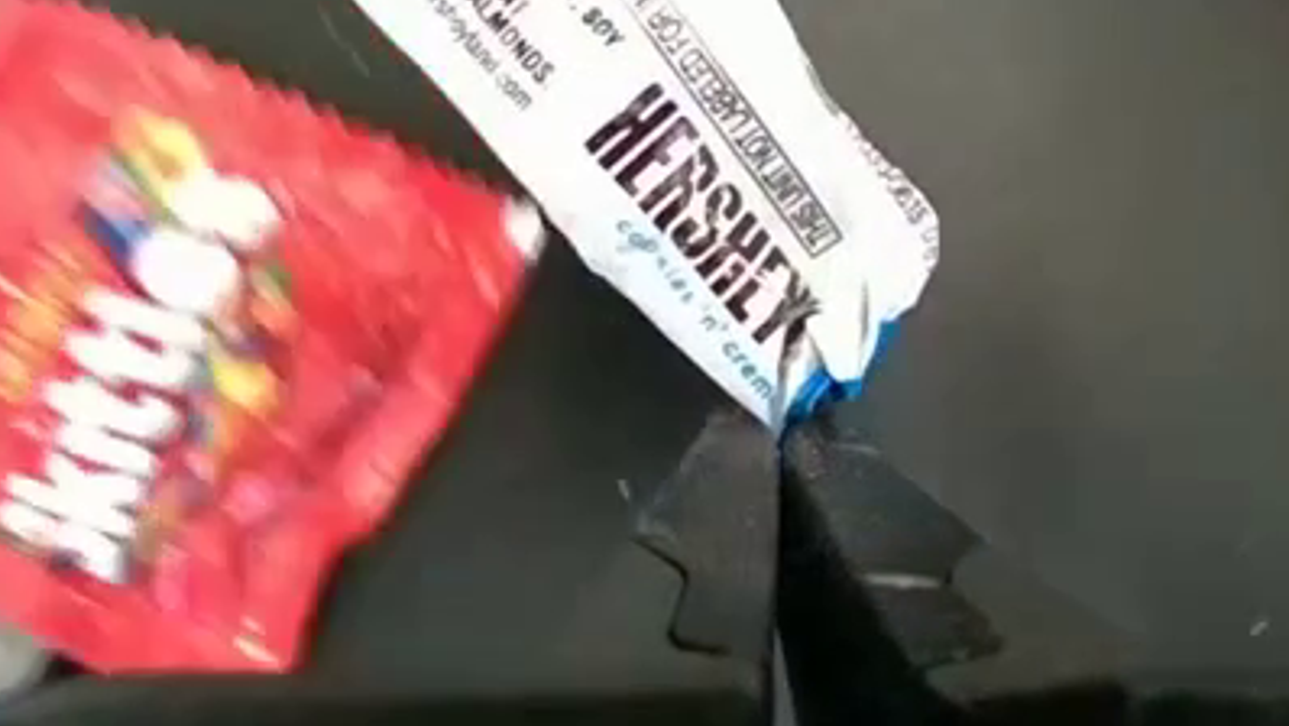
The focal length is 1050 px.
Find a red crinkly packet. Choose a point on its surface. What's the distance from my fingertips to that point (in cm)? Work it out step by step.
Where the fingertips would meet: at (780, 455), depth: about 10.9 cm
Red crinkly packet: at (114, 419), depth: about 12.3 cm
Forward = object depth - fingertip depth = 12.3 - 10.9 = 1.4 cm
Right of the fingertips: about -7.7 cm
Down from the fingertips: about -0.2 cm
Total distance = sqrt(forward^2 + right^2 + down^2) = sqrt(1.4^2 + (-7.7)^2 + (-0.2)^2) = 7.8 cm
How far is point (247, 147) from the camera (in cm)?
12.8
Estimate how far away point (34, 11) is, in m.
0.12
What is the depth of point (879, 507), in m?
0.08
